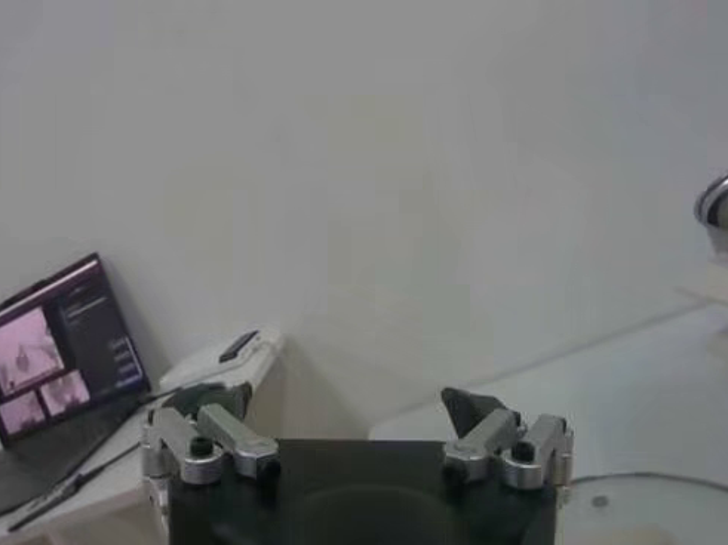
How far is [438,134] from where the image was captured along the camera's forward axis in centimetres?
67.8

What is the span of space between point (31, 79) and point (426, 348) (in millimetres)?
746

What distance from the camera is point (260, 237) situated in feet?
2.449

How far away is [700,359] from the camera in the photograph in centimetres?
59.4

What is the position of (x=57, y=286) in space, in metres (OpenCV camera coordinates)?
(-0.524, 0.024, 0.793)

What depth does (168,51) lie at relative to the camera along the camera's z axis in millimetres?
691

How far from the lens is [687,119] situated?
2.095 feet

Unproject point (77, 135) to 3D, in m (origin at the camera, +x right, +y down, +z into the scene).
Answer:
(-0.453, -0.217, 0.738)

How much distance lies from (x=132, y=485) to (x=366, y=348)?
0.393 meters

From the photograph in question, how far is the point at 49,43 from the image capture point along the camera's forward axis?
27.87 inches

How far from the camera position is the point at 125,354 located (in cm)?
79.0

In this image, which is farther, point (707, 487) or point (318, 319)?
point (318, 319)

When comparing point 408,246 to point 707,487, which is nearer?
point 707,487

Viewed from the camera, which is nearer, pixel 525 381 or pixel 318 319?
pixel 525 381

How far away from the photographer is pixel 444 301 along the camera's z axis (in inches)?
29.01

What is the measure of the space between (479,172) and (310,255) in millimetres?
272

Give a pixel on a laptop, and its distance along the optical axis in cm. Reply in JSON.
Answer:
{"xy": [48, 350], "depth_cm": 81.2}

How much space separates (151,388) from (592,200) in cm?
73.7
